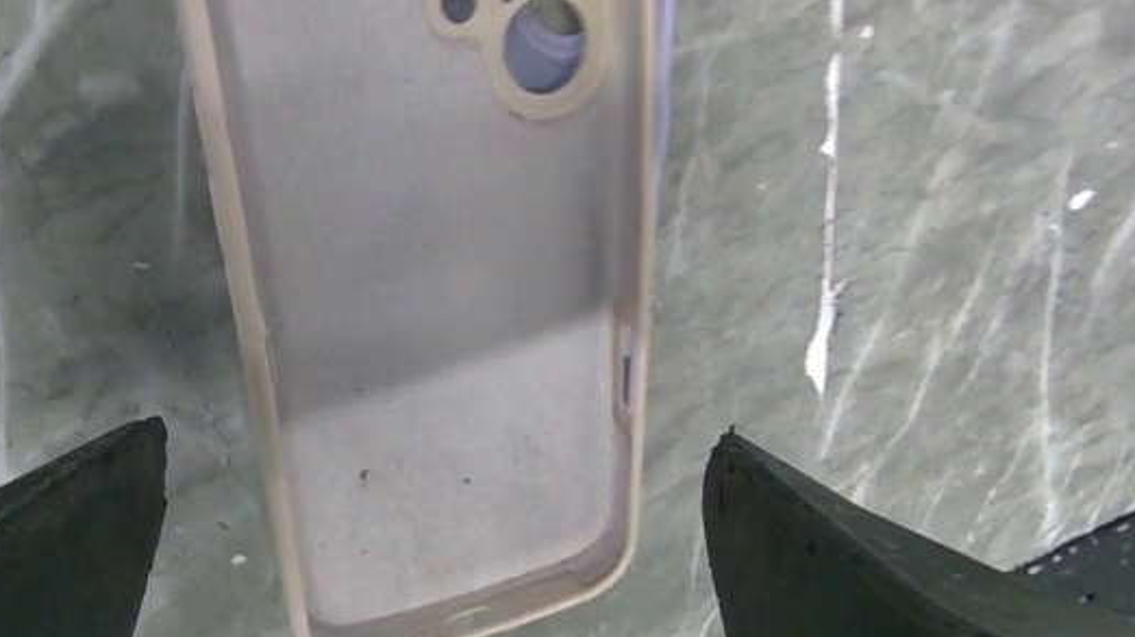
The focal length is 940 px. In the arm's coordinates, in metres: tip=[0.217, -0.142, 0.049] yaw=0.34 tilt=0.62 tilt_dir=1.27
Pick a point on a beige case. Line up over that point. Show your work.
Beige case: at (431, 194)
Spot straight below the gripper: (378, 374)
Offset right in the picture ≈ 0.013 m
Offset up in the picture ≈ 0.031 m
Picture right, in the arm's axes = (cos(yaw), sin(yaw)) = (cos(0.34), sin(0.34)) = (0.943, 0.333)
Picture up, in the arm's axes = (-sin(yaw), cos(yaw)) = (-0.333, 0.943)
Move = offset right * picture right + offset up * picture up = 0.013 * (0.943, 0.333) + 0.031 * (-0.333, 0.943) = (0.002, 0.034) m
Goal = tip + move = (0.217, -0.142) + (0.002, 0.034) = (0.219, -0.108) m
Distance to move = sqrt(0.002^2 + 0.034^2) = 0.034 m
Lined up to begin with (within 0.02 m)? 0.034 >= 0.02, so no
